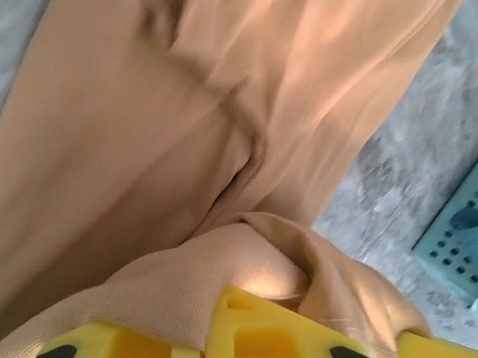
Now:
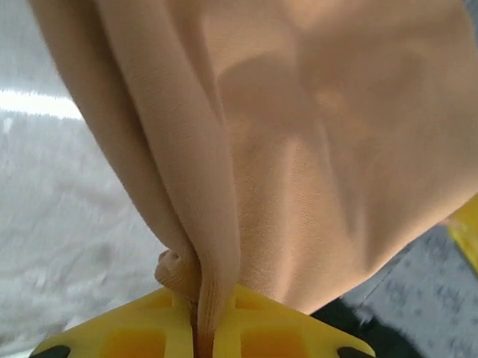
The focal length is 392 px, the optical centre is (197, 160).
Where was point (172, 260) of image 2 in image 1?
moved
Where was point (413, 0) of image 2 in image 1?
out of view
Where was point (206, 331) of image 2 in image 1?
on the gripper
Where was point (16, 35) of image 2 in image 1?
out of view
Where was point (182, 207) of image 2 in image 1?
moved
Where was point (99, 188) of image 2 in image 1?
out of view
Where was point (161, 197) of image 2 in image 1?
moved
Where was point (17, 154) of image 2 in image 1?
out of view
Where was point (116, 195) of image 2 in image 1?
out of view
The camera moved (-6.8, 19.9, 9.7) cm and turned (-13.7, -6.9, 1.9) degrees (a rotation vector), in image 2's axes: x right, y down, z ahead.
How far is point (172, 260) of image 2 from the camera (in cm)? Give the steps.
Match in image 1: it moved, so can't triangulate
Depth ≈ 7.3 cm
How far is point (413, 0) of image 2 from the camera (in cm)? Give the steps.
Match in image 1: out of view, so can't triangulate
Depth ≈ 17.8 cm
